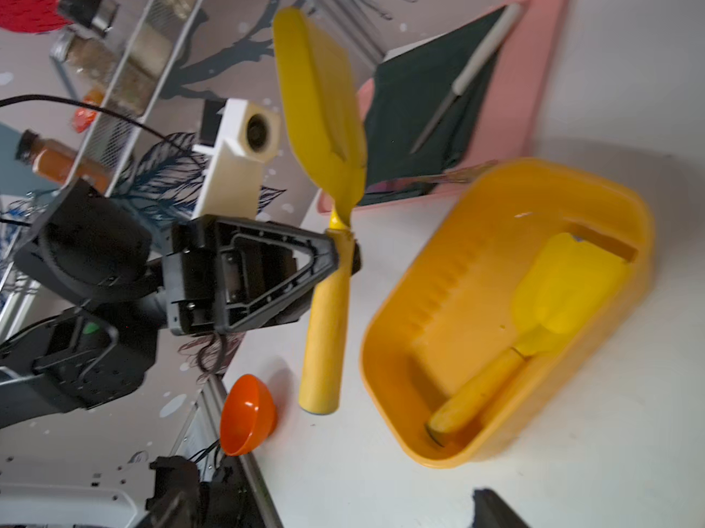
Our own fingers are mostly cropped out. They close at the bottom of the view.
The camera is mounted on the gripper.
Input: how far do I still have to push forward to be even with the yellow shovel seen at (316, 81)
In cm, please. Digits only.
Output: 12.8
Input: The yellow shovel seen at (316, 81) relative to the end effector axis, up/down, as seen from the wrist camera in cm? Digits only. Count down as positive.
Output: -9.7
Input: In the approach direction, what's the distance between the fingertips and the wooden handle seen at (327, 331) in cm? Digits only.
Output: 10.3
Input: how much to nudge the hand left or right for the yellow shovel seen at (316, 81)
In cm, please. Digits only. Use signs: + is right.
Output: -0.6
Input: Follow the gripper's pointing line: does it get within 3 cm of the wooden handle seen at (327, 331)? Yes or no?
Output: Yes.
